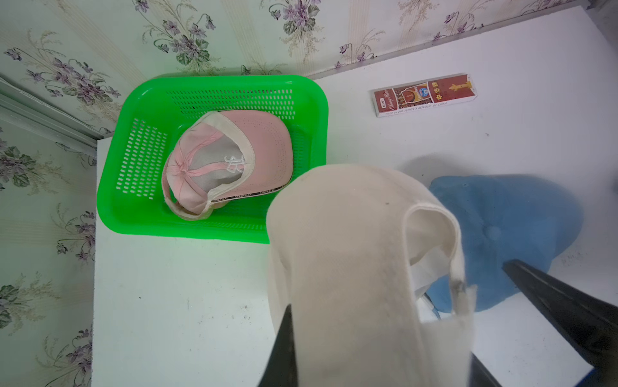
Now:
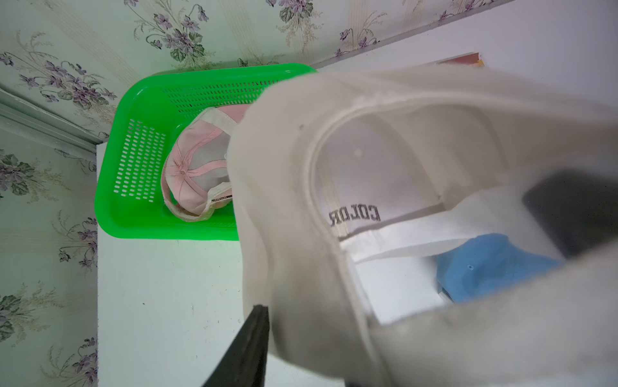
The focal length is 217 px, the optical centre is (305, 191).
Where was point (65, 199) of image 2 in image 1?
[65, 192]
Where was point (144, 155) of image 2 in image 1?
[146, 154]
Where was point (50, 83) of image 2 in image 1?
[56, 79]
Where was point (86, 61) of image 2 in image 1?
[93, 60]
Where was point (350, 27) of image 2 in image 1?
[350, 42]
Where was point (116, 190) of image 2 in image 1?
[118, 186]
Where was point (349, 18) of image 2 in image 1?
[349, 34]
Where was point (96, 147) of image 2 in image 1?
[96, 142]
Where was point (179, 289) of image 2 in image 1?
[176, 285]
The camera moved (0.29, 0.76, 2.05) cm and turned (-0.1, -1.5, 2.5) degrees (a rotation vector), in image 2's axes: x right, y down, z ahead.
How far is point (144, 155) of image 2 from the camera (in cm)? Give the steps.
In image 1: (146, 154)
Lens distortion: small
Without the rotation = (146, 154) rotated by (0.1, 1.5, -2.5) degrees = (153, 161)
Disparity in x = 153 - 144 = 9 px, too small to triangulate
Depth by eye ≈ 41.1 cm
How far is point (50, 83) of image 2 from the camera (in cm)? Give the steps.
In image 1: (56, 79)
Lens distortion: small, but non-square pixels can throw off triangulation
Depth by eye ≈ 39.1 cm
